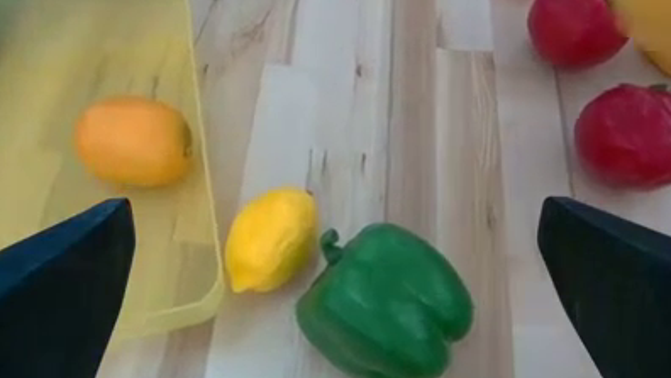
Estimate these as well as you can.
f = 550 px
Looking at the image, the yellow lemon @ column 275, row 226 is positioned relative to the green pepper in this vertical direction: up.
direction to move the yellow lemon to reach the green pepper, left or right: right
